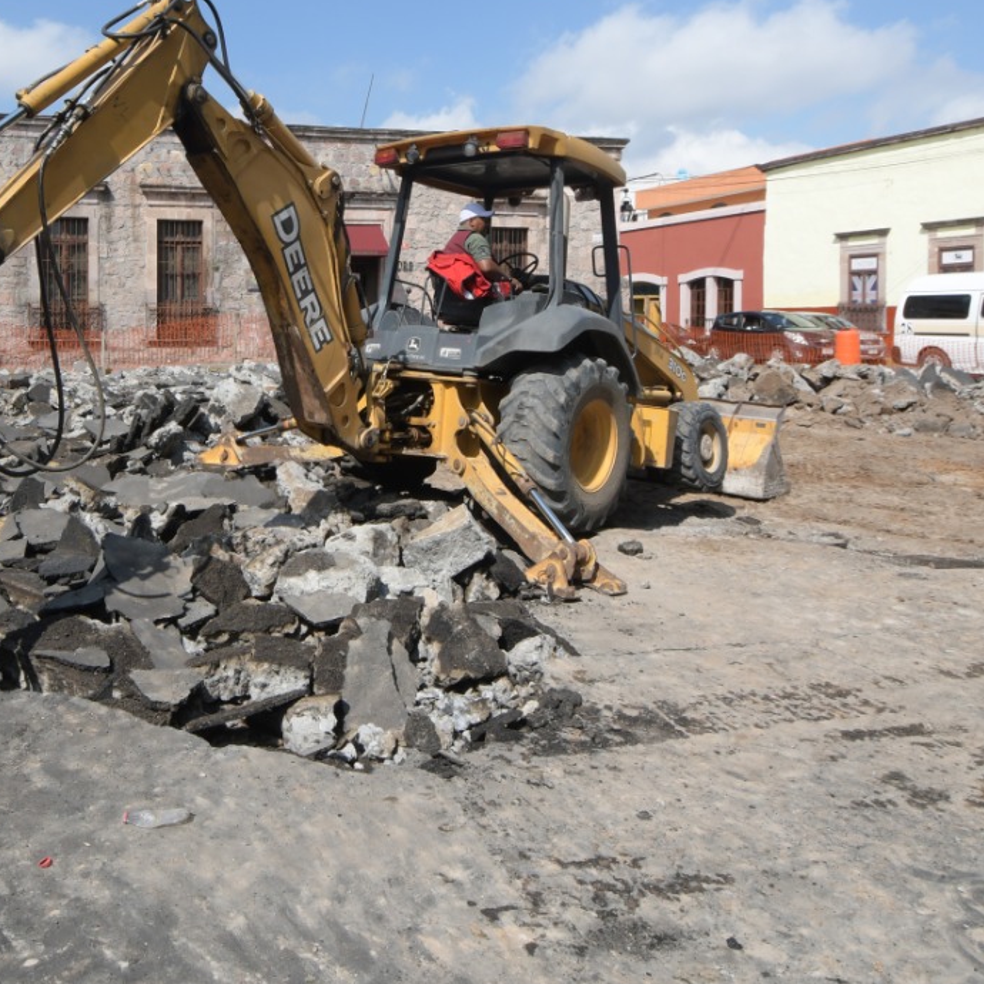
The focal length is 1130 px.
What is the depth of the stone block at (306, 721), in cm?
400.0
